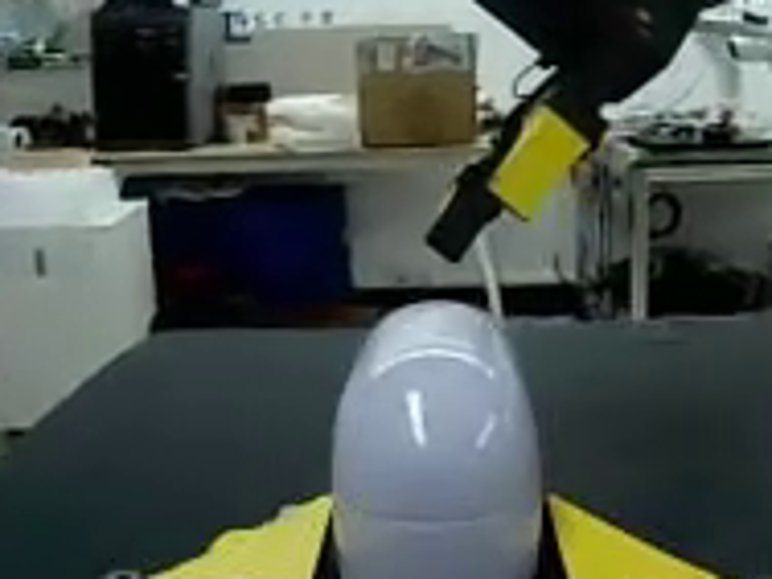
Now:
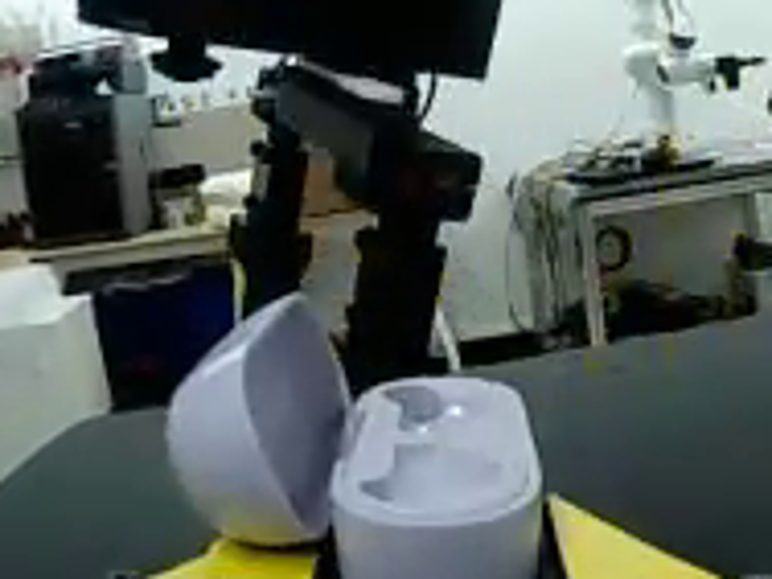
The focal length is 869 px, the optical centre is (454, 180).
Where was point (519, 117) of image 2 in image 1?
hidden
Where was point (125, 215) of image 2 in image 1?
[189, 125]
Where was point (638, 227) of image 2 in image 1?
[691, 197]
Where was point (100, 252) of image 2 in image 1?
[161, 159]
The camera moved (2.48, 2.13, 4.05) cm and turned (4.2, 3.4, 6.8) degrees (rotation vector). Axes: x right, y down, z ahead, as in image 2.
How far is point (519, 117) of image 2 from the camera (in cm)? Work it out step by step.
Match in image 1: hidden, so can't triangulate
Depth by eye ≈ 308.4 cm
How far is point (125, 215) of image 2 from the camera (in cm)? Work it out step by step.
Match in image 1: (189, 125)
Lens distortion: too large to triangulate
Depth by eye ≈ 262.0 cm
